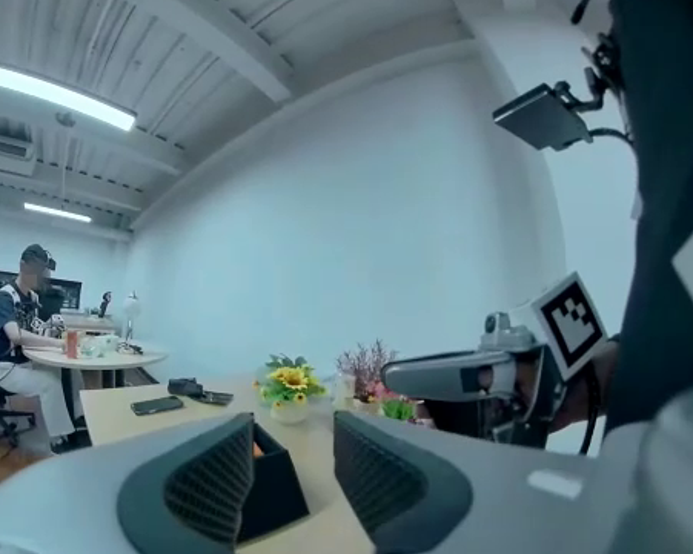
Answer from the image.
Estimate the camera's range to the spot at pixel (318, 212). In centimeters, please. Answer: 142.8 cm
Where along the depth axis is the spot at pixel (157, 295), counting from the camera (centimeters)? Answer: 239.1 cm
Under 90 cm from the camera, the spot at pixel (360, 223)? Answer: no
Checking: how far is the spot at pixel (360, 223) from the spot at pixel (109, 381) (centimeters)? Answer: 178.1 cm
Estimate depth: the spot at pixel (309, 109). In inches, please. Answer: 64.4 in
